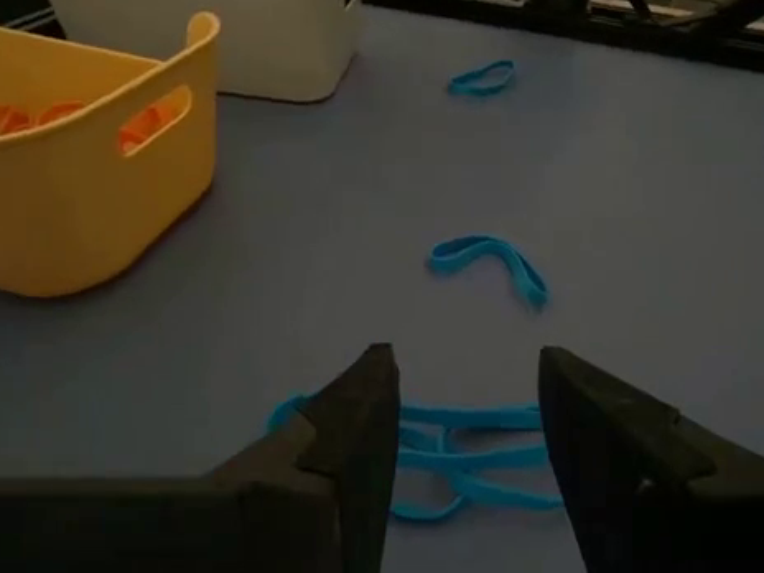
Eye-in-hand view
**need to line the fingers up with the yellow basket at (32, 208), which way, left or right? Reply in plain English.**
It's left for the yellow basket.

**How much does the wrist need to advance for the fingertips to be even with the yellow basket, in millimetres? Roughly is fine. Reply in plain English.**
76 millimetres.

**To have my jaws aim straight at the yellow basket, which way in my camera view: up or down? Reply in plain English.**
Camera frame says up.

